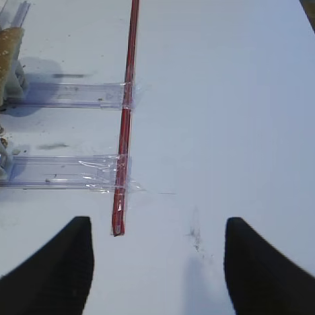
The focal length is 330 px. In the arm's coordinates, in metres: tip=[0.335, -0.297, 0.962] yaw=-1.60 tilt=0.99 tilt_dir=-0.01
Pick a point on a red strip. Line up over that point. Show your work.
Red strip: pixel (125, 121)
Where the gripper would land: (159, 314)
Error right in the image ≈ -0.037 m
Error up in the image ≈ 0.186 m
Image right, in the arm's axes = (cos(yaw), sin(yaw)) = (cos(-1.60), sin(-1.60)) = (-0.029, -1.000)
Image up, in the arm's axes = (-sin(yaw), cos(yaw)) = (1.000, -0.029)
Move = error right · image right + error up · image up = -0.037 · (-0.029, -1.000) + 0.186 · (1.000, -0.029) = (0.187, 0.032) m
New position = tip + move = (0.335, -0.297) + (0.187, 0.032) = (0.522, -0.265) m
Length of the move = √(0.187² + 0.032²) = 0.190 m
Lined up before moving (within 0.02 m)? 0.190 ≥ 0.02, so no
